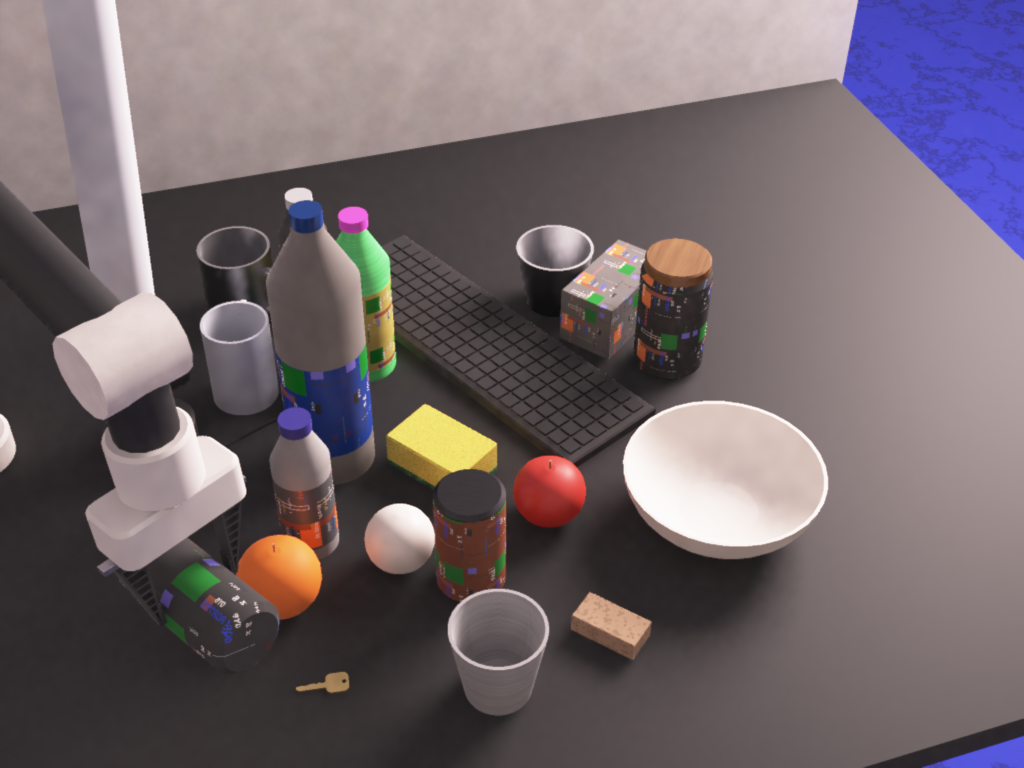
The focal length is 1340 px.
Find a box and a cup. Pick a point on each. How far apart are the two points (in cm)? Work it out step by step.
Box: pixel (603, 301), depth ≈ 149.5 cm
Cup: pixel (498, 643), depth ≈ 120.1 cm
Gap in the image plane ≈ 34.5 cm
Depth gap = 149.5 − 120.1 = 29.4 cm
Total distance = √(gap in the image plane² + depth gap²) = √(34.5² + 29.4²) = 45.3 cm
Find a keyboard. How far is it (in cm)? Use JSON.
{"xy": [506, 360], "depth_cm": 150.1}
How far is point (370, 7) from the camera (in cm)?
170.8
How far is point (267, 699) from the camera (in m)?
1.181
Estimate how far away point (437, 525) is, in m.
1.211
